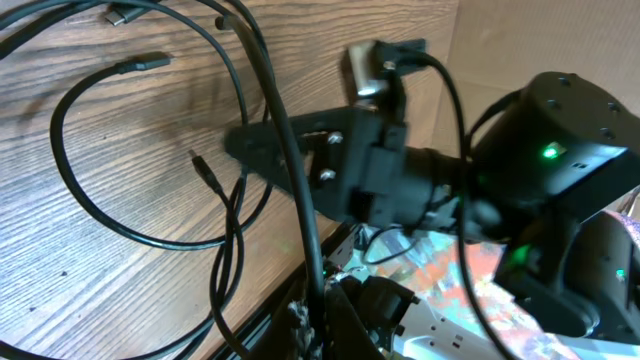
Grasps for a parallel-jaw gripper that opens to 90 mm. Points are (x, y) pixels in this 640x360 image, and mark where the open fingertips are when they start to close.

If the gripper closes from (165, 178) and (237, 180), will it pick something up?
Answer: No

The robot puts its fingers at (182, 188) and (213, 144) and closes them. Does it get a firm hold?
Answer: Yes

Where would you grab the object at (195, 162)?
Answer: [[192, 206], [230, 169]]

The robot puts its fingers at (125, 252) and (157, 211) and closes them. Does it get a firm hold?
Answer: Yes

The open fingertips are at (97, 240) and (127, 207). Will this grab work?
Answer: Yes

